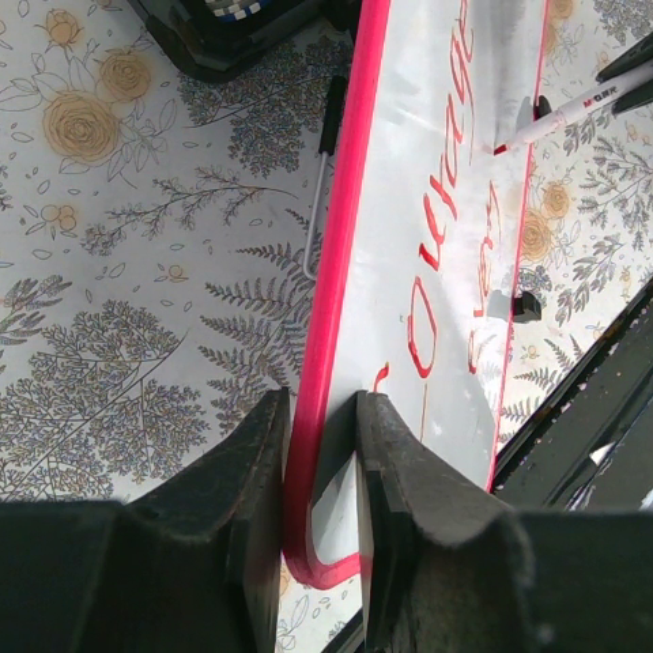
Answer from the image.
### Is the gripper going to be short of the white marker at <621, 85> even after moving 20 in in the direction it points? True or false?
false

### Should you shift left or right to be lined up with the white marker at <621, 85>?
right

